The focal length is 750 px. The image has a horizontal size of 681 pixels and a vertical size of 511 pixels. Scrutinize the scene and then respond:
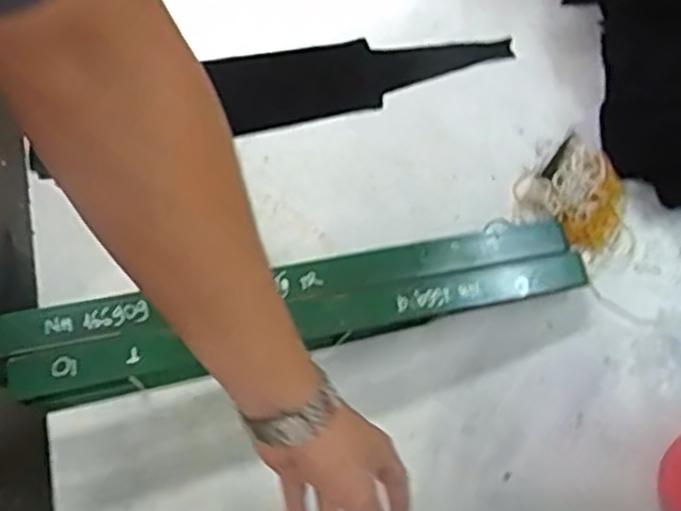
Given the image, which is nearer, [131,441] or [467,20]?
[131,441]

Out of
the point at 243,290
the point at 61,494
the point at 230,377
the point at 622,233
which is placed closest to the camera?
the point at 243,290

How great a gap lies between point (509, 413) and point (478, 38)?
385 millimetres

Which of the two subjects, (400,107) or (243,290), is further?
(400,107)

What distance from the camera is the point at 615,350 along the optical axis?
70.4cm

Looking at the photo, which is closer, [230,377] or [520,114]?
[230,377]

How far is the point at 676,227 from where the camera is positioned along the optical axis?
730 millimetres

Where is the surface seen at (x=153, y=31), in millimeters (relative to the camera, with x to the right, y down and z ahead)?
(-85, -101, 340)

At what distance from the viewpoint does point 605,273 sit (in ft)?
2.34

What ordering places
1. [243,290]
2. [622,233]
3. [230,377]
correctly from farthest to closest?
[622,233] > [230,377] > [243,290]

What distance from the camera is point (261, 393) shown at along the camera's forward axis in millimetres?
447

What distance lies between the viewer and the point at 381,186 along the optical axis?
733mm

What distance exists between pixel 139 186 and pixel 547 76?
0.53 meters

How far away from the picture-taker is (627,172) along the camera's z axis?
0.77m

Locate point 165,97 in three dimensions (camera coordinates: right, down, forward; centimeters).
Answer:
(-8.1, -7.3, 34.9)

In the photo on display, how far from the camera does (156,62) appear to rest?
0.34m

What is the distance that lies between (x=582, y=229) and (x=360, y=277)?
232 mm

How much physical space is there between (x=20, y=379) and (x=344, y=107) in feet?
1.29

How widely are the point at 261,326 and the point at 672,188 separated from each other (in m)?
0.51

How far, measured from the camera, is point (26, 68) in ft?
1.03

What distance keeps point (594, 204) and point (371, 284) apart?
24.1cm

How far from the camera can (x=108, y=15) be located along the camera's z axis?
321 mm

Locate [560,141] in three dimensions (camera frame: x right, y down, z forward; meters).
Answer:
(0.218, -0.112, 0.749)
